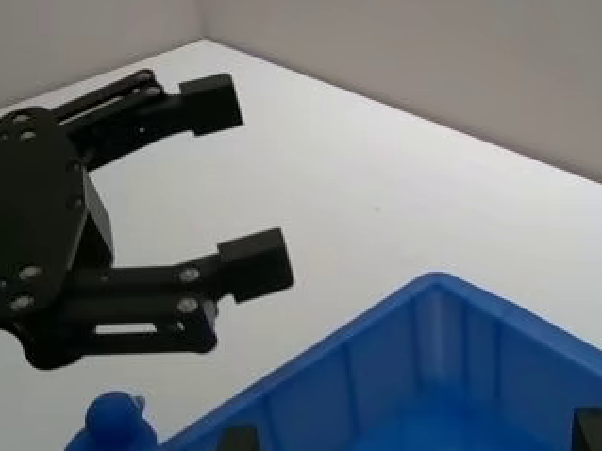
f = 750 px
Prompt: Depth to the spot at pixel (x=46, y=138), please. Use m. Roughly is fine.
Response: About 0.25 m from the camera.

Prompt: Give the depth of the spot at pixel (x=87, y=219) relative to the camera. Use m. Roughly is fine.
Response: The camera is 0.23 m from the spot at pixel (x=87, y=219).

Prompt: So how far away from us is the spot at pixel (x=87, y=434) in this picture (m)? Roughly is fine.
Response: Estimated at 0.39 m.

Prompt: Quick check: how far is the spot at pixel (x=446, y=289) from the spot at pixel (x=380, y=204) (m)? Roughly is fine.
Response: Straight line: 0.21 m.

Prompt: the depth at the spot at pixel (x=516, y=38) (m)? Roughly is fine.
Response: 0.58 m, roughly.

